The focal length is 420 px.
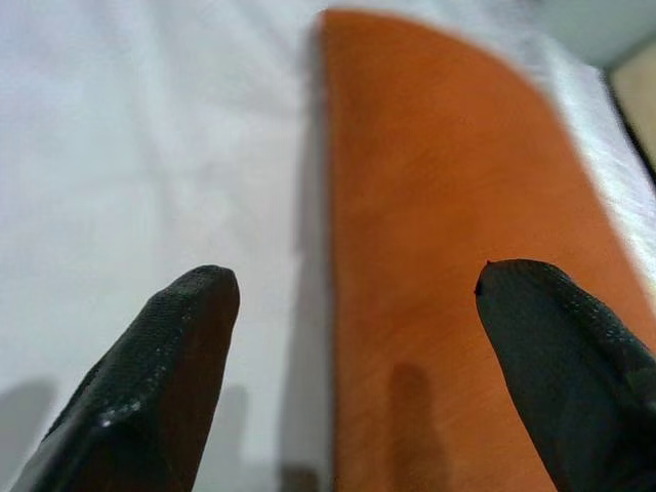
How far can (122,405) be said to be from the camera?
0.187ft

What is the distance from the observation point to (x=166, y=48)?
254mm

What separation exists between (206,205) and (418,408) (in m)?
0.148

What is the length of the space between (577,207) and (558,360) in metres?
0.218

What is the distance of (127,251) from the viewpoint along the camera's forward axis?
0.190 meters

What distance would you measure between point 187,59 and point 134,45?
32 mm

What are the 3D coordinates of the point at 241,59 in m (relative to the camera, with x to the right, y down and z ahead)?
(-0.064, -0.133, 0.294)

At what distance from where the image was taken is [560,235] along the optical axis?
23.1cm

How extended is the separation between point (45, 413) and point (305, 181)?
191mm

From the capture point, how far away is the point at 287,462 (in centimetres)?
19.6

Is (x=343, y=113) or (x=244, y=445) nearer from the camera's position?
(x=244, y=445)

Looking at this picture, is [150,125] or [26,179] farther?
[150,125]

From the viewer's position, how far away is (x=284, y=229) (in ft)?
0.831

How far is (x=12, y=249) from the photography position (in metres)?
0.163

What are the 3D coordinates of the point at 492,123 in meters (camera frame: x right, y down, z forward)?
(0.109, -0.082, 0.276)

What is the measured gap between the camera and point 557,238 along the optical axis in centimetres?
22.9

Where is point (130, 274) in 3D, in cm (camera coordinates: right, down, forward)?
(-9.1, 1.3, 18.6)

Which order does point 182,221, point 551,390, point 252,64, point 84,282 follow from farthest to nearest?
1. point 252,64
2. point 182,221
3. point 84,282
4. point 551,390

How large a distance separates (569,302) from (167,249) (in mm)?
178

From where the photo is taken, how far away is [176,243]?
8.13 inches

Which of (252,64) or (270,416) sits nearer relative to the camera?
(270,416)

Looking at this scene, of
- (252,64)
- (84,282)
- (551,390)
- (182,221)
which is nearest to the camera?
(551,390)

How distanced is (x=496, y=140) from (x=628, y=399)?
23.6 cm
